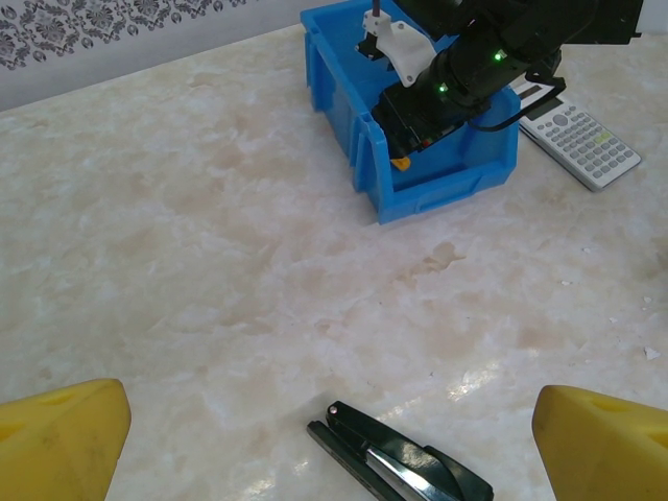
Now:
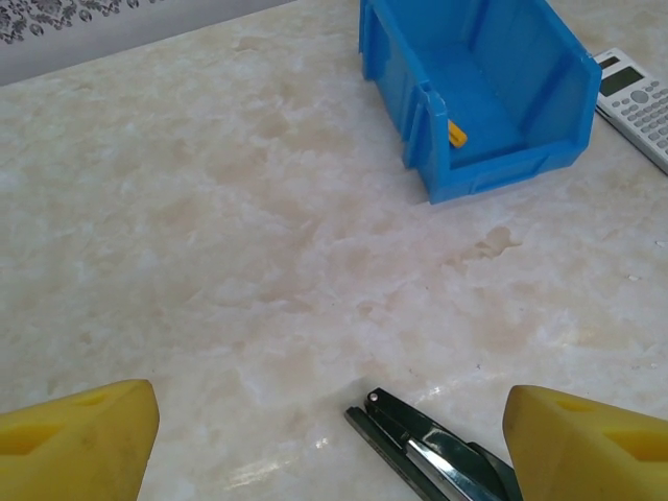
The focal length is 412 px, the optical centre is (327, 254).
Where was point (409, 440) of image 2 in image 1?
[368, 449]
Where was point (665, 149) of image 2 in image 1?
[584, 166]
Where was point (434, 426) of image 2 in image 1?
[392, 433]
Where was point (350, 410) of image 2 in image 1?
[311, 424]
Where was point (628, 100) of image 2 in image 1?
[551, 123]
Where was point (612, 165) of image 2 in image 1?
[541, 181]
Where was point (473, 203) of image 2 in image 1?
[419, 221]
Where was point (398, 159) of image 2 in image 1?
[348, 183]
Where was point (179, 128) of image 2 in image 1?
[136, 162]
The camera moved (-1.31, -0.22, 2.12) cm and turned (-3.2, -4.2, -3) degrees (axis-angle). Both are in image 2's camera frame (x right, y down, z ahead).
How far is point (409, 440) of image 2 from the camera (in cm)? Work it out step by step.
Match in image 1: (368, 449)
Lens distortion: small
Corrected for the turn = (368, 449) rotated by (3.2, 4.2, 3) degrees = (388, 426)
Parallax in x = 388 - 409 = -21 px
Pixels from centre = 388 - 327 = 61 px
Depth = (focal length * move right - pixels from centre * move ahead) / parallax = (412 * (-1.31) - 61 * 2.12) / (-21) = (-539.72 - 129.32) / (-21) = -669.04 / (-21) = 31.9 cm
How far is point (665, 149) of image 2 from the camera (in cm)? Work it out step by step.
Match in image 1: (584, 166)
Lens distortion: small
Corrected for the turn = (584, 166) rotated by (3.2, 4.2, 3) degrees = (637, 152)
Parallax in x = 637 - 665 = -28 px
Pixels from centre = 637 - 327 = 310 px
Depth = (focal length * move right - pixels from centre * move ahead) / parallax = (412 * (-1.31) - 310 * 2.12) / (-28) = (-539.72 - 657.2) / (-28) = -1196.92 / (-28) = 42.7 cm
